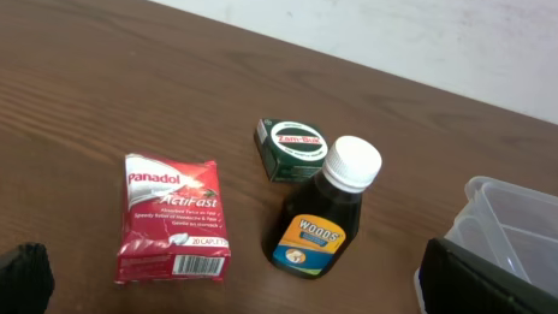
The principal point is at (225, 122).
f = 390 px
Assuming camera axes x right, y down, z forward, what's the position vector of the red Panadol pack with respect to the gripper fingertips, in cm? (-3.3, 2.9, 15.4)
